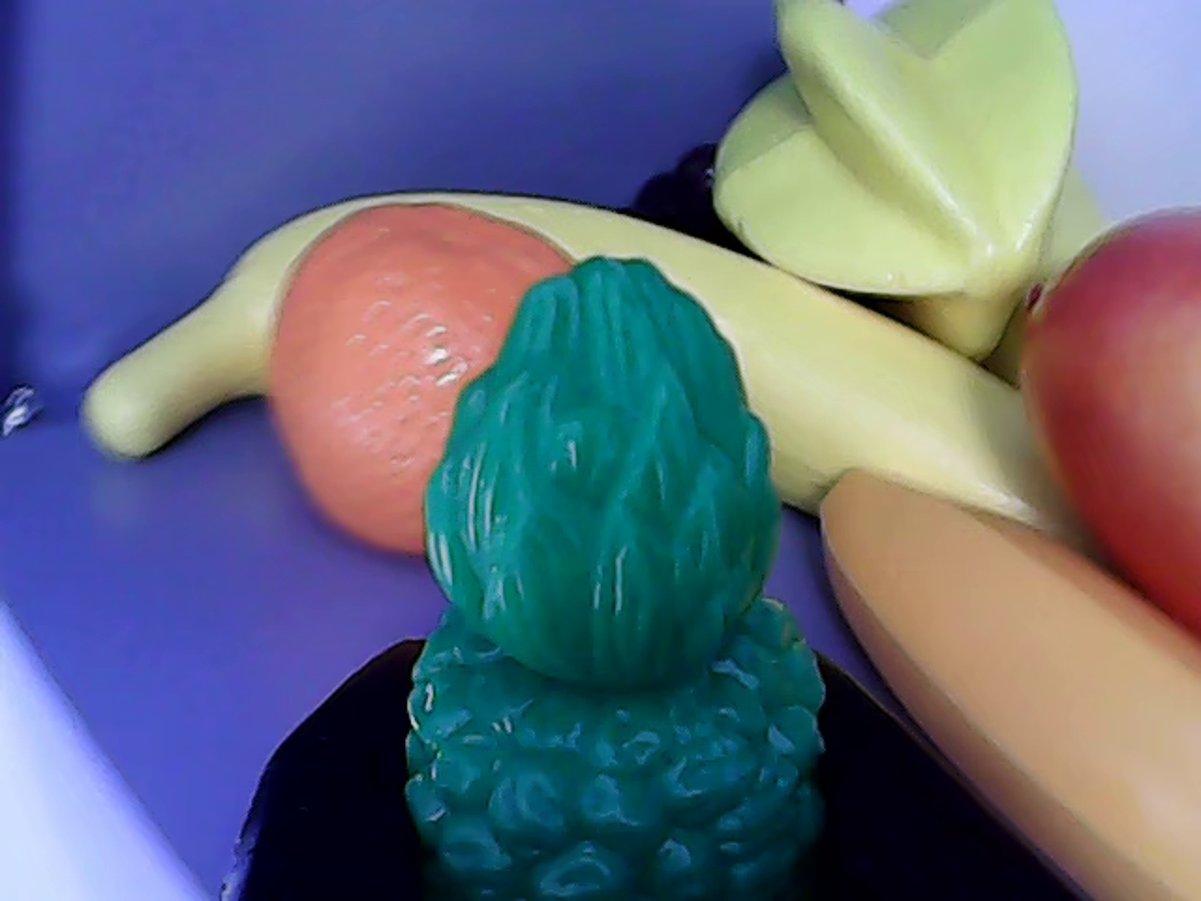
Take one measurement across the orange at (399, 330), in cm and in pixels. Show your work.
Physical size ≈ 4.5 cm
Edge pixels: (314, 498), (461, 211)
Apparent size = √((461 - 314)² + (498 - 211)²) = 322 px
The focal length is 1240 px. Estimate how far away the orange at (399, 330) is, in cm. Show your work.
Distance = focal length × physical size / apparent size = 1240 × 4.5 / 322 = 17.3 cm
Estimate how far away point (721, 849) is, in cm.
8.9
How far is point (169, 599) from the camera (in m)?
0.17
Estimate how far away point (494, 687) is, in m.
0.09
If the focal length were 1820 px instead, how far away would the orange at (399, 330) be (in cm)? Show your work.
Distance = focal length × physical size / apparent size = 1820 × 4.5 / 322 = 25.4 cm
